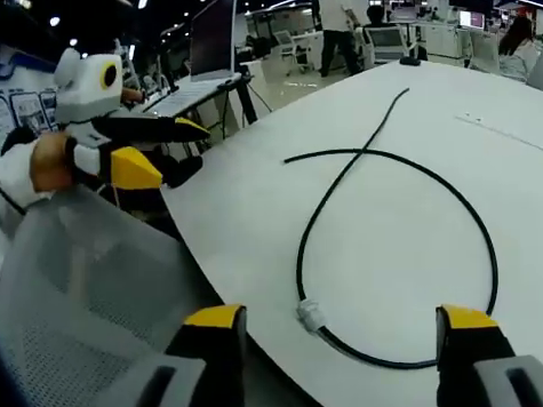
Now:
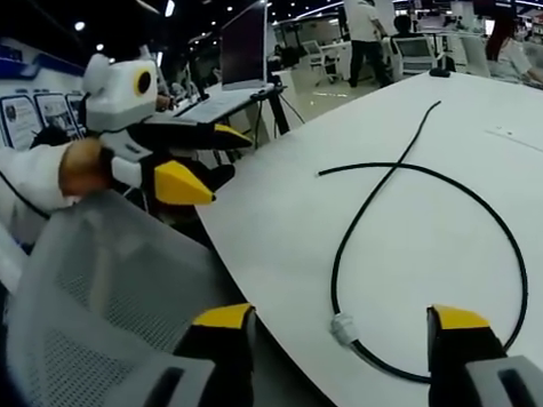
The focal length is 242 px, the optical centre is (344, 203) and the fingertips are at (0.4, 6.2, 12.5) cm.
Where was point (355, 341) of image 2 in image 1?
[322, 327]
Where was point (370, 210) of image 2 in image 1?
[335, 196]
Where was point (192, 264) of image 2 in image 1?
[165, 258]
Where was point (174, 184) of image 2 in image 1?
[128, 168]
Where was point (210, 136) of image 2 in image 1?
[173, 128]
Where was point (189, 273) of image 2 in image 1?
[162, 267]
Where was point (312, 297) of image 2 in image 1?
[277, 284]
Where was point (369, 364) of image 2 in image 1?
[337, 350]
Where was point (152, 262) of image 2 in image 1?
[124, 255]
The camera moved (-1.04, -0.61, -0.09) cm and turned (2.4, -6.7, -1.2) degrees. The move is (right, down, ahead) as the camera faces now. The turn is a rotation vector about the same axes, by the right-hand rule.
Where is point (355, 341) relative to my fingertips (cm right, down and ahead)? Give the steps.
Same point in image 1: (322, 327)
Lens distortion: too large to triangulate
Depth ~ 20.9 cm
Right of the camera ~ 1.1 cm
Down from the camera ~ 13.5 cm
From the fingertips = (right, down, depth) - fingertips = (1.1, 13.5, 20.9) - (0.4, 6.2, 12.5) = (0.7, 7.3, 8.4) cm
Between the fingers? no
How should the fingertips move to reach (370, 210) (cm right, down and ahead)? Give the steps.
Same point in image 1: (335, 196)
Lens distortion: small
Corrected for the turn = (335, 196) rotated by (-2.4, 6.7, 1.2) degrees = (363, 206)
Disparity in x = 363 - 370 = -7 px, too small to triangulate
Depth ~ 35.2 cm
Right of the camera = (x - centre x) * depth / focal length = (370 - 344) * 35.2 / 242 = 3.8 cm
Down from the camera = (y - centre y) * depth / focal length = (210 - 203) * 35.2 / 242 = 1.0 cm
From the fingertips = (right, down, depth) - fingertips = (3.8, 1.0, 35.2) - (0.4, 6.2, 12.5) = (3.4, -5.2, 22.7) cm
Between the fingers? no
